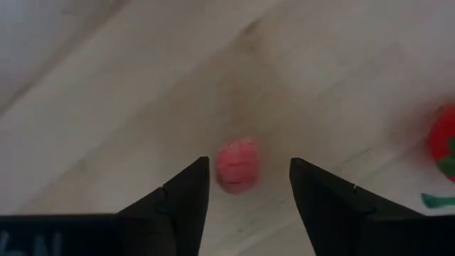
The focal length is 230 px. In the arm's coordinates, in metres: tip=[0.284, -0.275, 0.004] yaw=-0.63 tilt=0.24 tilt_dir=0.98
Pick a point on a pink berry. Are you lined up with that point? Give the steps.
Pink berry: pixel (238, 165)
Where the gripper would land: (250, 169)
Offset right in the picture ~ -0.006 m
Offset up in the picture ~ 0.002 m
Picture right, in the arm's axes = (cos(yaw), sin(yaw)) = (cos(-0.63), sin(-0.63)) = (0.808, -0.589)
Picture up, in the arm's axes = (-sin(yaw), cos(yaw)) = (0.589, 0.808)
Move = offset right * picture right + offset up * picture up = -0.006 * (0.808, -0.589) + 0.002 * (0.589, 0.808) = (-0.004, 0.005) m
Goal = tip + move = (0.284, -0.275) + (-0.004, 0.005) = (0.280, -0.270) m
Distance to move = sqrt((-0.004)**2 + 0.005**2) = 0.006 m
Lined up (within 0.02 m)? 0.006 < 0.02, so yes
